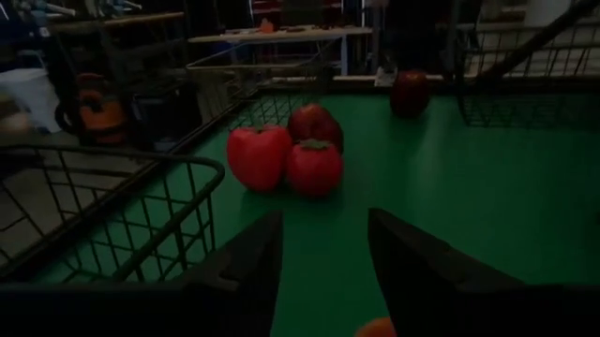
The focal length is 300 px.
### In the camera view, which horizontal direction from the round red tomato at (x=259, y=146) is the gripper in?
right

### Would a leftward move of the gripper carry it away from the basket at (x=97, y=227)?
No.

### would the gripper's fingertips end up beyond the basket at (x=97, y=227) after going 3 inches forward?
No.

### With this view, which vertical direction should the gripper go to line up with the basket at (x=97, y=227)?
down

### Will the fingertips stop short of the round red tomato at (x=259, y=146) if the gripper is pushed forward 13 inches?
No.

